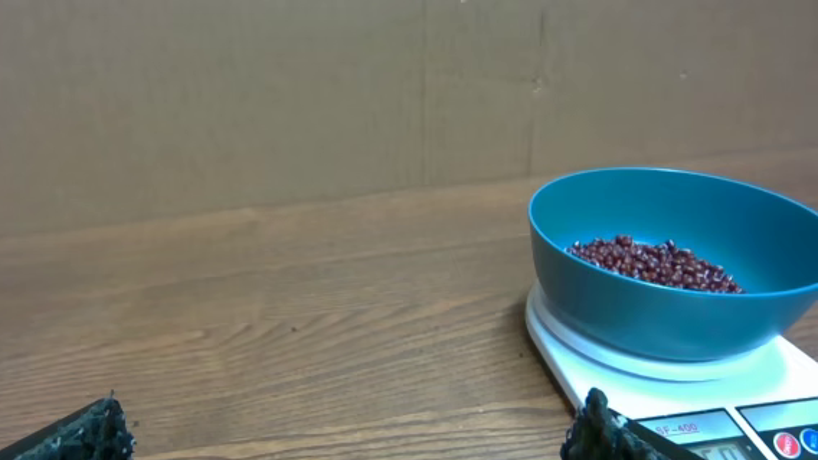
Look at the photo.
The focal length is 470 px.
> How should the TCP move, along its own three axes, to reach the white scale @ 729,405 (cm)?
right by 21.1 centimeters; down by 11.8 centimeters; forward by 13.0 centimeters
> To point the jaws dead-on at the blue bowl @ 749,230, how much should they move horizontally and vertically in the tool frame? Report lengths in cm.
right by 26.6 centimeters; down by 4.8 centimeters
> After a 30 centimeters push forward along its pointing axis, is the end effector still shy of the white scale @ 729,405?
no
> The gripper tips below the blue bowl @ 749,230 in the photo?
yes
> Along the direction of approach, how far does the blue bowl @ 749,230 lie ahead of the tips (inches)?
8.8 inches
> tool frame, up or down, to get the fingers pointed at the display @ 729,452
down
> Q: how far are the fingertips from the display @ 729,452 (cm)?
25.3 centimeters
